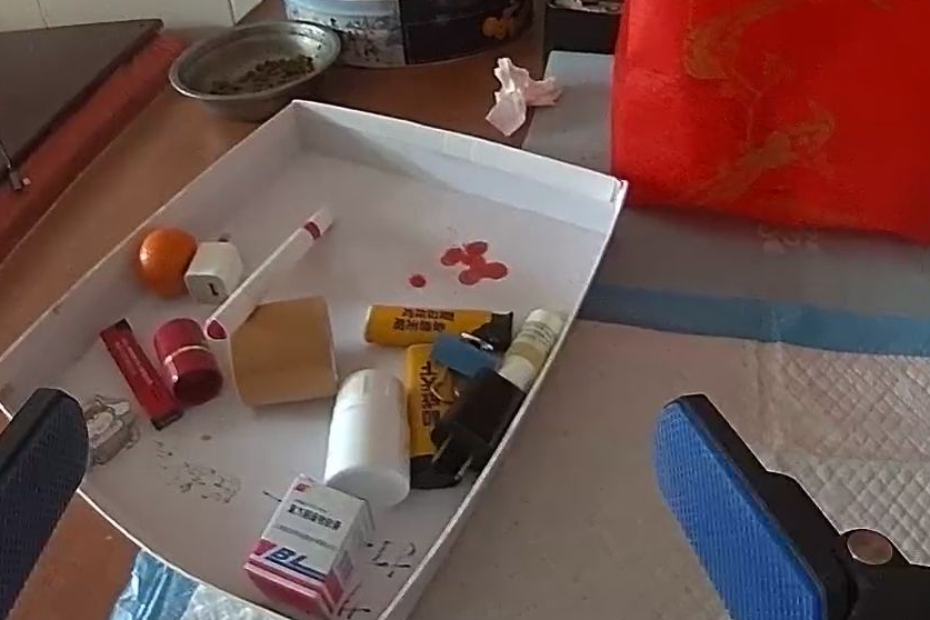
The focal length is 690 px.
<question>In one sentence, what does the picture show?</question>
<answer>It shows a gripper's view of a white tray of assorted small objects on a cluttered surface.</answer>
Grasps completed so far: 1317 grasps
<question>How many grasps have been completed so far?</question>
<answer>1317 grasps</answer>
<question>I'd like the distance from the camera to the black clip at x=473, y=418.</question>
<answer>Roughly 29.1 centimeters from the viewpoint.</answer>
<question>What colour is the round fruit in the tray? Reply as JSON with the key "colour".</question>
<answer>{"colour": "orange"}</answer>
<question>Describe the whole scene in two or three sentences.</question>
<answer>A shallow white tray holding a jumble of small items, including an orange fruit, a white bottle, a pen-like stick and a small medicine box, sits on a cluttered surface. Behind it are a metal bowl with dark bits in it, a crumpled tissue and a bright red bag or cloth with a gold pattern. Two gripper jaws, with blue visible on the right one, reach in from the sides.</answer>
